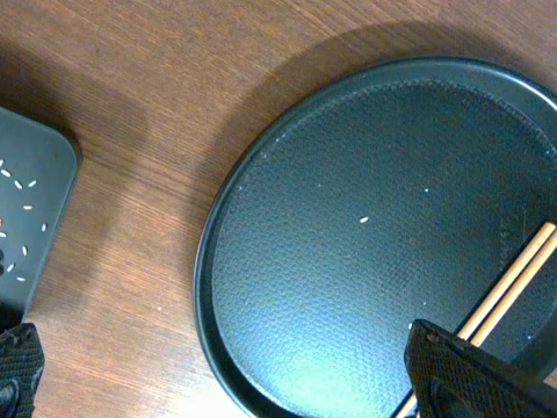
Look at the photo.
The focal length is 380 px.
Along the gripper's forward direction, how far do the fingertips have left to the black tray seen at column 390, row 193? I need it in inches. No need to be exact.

Close to 9 in.

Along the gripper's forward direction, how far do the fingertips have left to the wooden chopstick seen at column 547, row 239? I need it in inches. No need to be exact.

Close to 9 in.

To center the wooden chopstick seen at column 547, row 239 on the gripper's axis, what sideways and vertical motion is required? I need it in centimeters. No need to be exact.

To center the wooden chopstick seen at column 547, row 239 on the tool axis, the gripper moves 29 cm to the right and 10 cm down.

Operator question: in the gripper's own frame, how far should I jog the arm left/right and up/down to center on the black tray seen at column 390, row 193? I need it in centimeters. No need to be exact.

The sideways and vertical offset from the gripper's axis to the black tray seen at column 390, row 193 is 14 cm to the right and 5 cm down.

